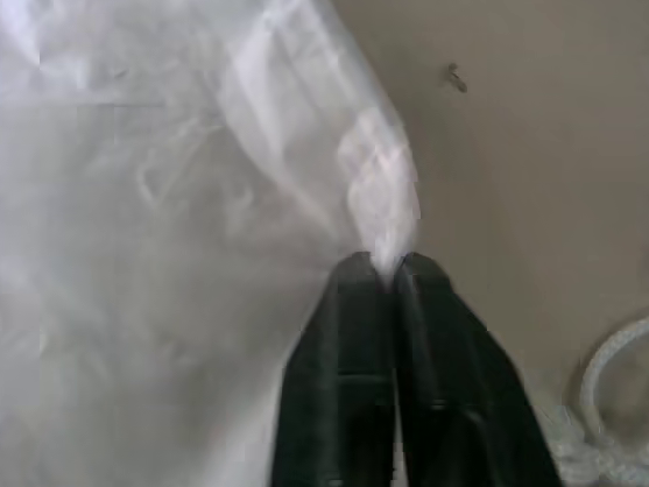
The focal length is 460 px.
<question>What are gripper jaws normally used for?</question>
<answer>They are used to grasp and hold objects.</answer>
<question>Find the distance between the white fabric at <140, 190> and the camera. Give it in inches.</question>
<answer>Around 4.0 inches.</answer>
<question>Depth check: which is nearer the camera, point <376, 157> or point <445, 343>?</question>
<answer>Point <445, 343>.</answer>
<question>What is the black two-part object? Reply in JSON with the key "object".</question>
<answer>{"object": "gripper"}</answer>
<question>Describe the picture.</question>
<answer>A close-up, slightly blurry view shows dark jaws at the edge of a wrinkled white sheet on a beige surface, with a pale cord-like loop at the lower right.</answer>
<question>Estimate the distance that separates point <445, 343> and the white fabric at <140, 190>. Give it in inches.</question>
<answer>Around 2.9 inches.</answer>
<question>Would you say point <101, 156> lies more than 2 inches from where the camera is?</question>
<answer>Yes.</answer>
